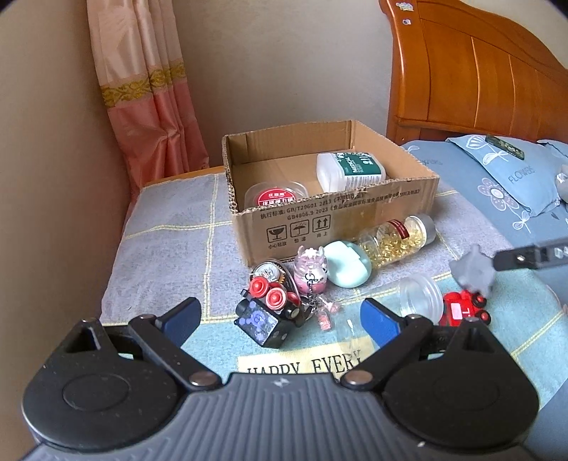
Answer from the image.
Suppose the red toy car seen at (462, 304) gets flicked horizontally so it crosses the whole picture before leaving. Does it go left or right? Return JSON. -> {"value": "left"}
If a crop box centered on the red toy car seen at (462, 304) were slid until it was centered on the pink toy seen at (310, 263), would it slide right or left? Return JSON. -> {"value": "left"}
